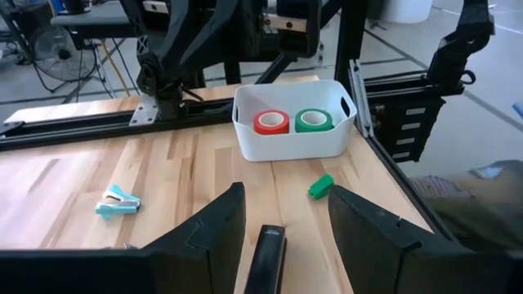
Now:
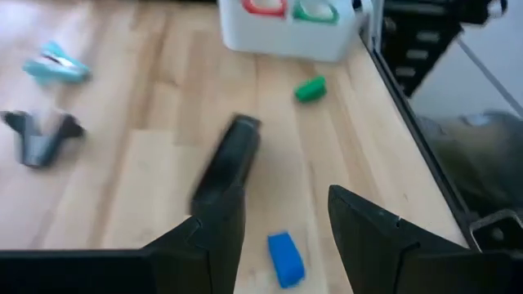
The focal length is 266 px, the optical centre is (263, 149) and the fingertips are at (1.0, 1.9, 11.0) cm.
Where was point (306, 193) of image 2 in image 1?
[333, 282]
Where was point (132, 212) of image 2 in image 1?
out of view
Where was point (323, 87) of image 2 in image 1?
[331, 183]
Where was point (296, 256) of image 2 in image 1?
out of view
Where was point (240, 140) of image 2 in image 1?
[271, 248]
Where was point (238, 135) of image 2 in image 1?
[268, 246]
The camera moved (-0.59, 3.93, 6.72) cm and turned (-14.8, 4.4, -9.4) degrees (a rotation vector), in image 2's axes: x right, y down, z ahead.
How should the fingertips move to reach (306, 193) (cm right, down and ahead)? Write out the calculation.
Same point in image 1: (333, 282)
Lens distortion: small, but there's too little parallax to triangulate reliably
Estimated depth ≈ 25.5 cm
Right of the camera = (x − centre x) × depth / focal length = (306 − 263) × 25.5 / 266 = 4.1 cm
Down from the camera = (y − centre y) × depth / focal length = (193 − 149) × 25.5 / 266 = 4.2 cm
From the fingertips = (right, down, depth) − fingertips = (4.1, 4.2, 25.5) − (1.0, 1.9, 11.0) = (3.1, 2.3, 14.5) cm
Between the fingers? no
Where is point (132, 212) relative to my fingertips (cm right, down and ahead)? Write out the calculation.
Same point in image 1: out of view, so can't triangulate
Estimated depth ≈ 22.2 cm
Right of the camera ≈ -11.1 cm
Down from the camera ≈ 5.3 cm
From the fingertips = (right, down, depth) − fingertips = (-11.1, 5.3, 22.2) − (1.0, 1.9, 11.0) = (-12.1, 3.4, 11.2) cm
Between the fingers? no
